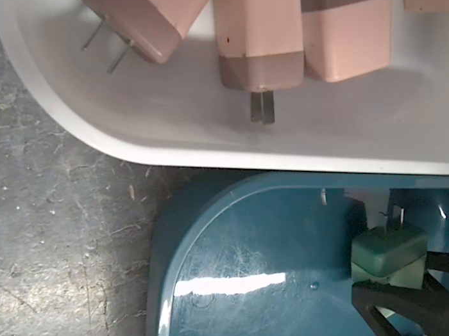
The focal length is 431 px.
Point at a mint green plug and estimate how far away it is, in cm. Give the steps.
Pixel: (386, 251)
Endpoints: (351, 250), (427, 257)
Size in the image = √((427 − 351)² + (257 − 250)²) = 76 px
Actual size ≈ 4.5 cm
Distance from the camera = focal length × actual size ÷ size in the image = 431 × 4.5 ÷ 76 = 25.5 cm
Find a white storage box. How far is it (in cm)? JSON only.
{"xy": [40, 77], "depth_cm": 12.8}
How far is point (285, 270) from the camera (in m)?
0.268
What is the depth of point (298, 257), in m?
0.268
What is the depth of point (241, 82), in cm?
19.7
